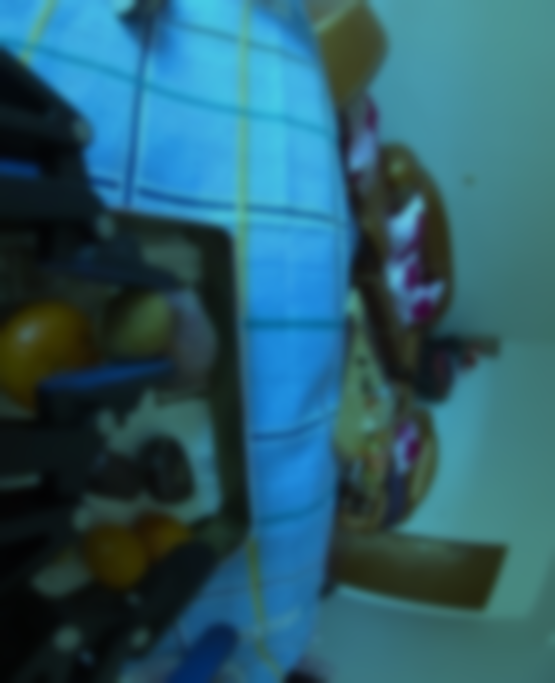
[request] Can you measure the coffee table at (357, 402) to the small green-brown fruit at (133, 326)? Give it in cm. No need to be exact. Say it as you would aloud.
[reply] One hundred fifty-three centimetres
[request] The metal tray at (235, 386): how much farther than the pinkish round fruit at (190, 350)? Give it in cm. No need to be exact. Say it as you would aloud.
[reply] Four centimetres
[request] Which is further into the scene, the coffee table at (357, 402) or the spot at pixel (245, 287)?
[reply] The coffee table at (357, 402)
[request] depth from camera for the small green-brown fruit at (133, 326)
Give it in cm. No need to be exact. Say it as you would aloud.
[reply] Ten centimetres
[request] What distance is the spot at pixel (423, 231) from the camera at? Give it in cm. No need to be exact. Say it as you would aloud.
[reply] Two hundred twenty-three centimetres
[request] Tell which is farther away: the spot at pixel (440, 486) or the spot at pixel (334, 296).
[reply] The spot at pixel (440, 486)
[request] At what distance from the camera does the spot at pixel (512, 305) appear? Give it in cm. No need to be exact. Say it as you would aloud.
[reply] Two hundred ninety-seven centimetres
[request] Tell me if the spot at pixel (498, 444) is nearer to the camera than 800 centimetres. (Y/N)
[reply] Y
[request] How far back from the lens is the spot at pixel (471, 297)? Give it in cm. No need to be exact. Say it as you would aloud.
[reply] Three hundred twelve centimetres
